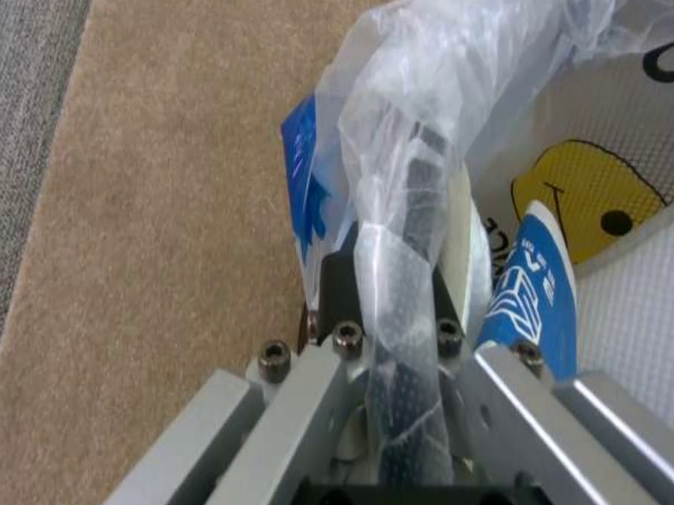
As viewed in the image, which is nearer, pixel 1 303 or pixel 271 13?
pixel 1 303

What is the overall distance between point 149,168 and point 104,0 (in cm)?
19.3

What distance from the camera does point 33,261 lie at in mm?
351

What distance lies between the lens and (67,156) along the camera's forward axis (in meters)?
0.386

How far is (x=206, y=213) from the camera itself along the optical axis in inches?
15.42

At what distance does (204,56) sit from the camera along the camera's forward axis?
0.446m

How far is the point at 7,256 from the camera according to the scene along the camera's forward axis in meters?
0.355

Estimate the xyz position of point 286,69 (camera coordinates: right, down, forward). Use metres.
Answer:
(-0.064, -0.174, 0.459)

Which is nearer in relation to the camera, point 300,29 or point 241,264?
point 241,264

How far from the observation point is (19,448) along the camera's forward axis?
12.16 inches

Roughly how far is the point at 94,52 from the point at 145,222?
7.14 inches

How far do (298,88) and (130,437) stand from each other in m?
0.335

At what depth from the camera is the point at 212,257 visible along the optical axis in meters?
0.380

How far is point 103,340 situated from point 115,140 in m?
0.167

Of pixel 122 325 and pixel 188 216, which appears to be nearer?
pixel 122 325

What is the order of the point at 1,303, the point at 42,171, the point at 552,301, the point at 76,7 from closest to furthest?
1. the point at 552,301
2. the point at 1,303
3. the point at 42,171
4. the point at 76,7

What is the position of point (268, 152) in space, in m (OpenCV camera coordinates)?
(-0.079, -0.087, 0.423)

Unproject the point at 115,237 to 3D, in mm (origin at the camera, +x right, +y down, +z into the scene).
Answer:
(-226, -11, 370)

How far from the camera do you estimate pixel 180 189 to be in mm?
395

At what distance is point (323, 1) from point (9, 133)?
389mm

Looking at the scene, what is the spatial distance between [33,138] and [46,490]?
27.0cm

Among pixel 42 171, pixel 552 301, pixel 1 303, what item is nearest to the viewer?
pixel 552 301

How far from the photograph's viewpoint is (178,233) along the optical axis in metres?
0.382
